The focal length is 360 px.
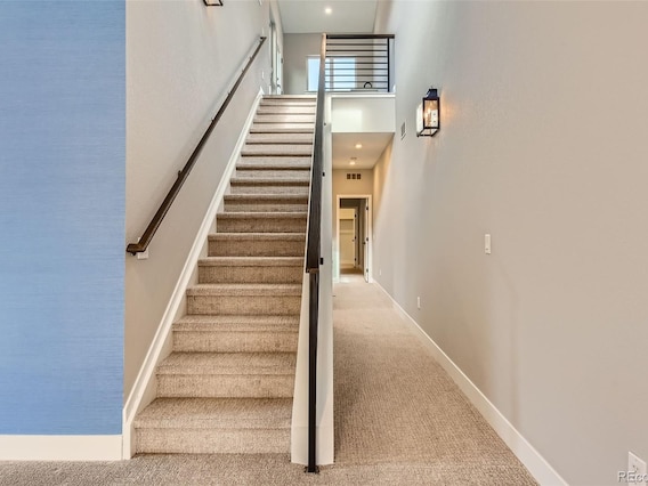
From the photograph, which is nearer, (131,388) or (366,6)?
(131,388)

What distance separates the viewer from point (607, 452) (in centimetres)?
129

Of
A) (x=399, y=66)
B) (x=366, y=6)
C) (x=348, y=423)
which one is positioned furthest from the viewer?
(x=366, y=6)

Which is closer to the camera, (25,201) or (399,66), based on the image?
(25,201)

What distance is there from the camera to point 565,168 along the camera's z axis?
1483mm

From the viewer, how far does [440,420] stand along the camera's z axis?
2200 millimetres

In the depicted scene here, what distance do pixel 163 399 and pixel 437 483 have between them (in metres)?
1.53

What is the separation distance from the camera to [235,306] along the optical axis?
8.48 ft

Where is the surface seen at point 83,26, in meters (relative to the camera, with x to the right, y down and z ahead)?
(-1.21, -1.09, 1.82)

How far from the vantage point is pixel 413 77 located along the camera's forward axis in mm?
4142

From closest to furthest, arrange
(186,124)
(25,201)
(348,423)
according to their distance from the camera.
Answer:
(25,201) < (348,423) < (186,124)

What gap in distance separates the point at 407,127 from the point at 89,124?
3.52m

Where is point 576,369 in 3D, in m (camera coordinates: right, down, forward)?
(1.01, 0.50, 1.43)

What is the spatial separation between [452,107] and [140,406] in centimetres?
291

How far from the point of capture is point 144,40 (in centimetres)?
202

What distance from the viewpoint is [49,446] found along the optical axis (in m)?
1.83

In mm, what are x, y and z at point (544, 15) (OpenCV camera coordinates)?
(992, -1022, 1613)

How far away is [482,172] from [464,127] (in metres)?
0.47

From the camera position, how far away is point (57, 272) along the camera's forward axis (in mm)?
1829

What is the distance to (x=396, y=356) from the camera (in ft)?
10.9

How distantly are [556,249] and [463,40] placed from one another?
1.79 metres

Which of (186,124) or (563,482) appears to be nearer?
(563,482)

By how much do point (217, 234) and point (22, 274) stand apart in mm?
1398
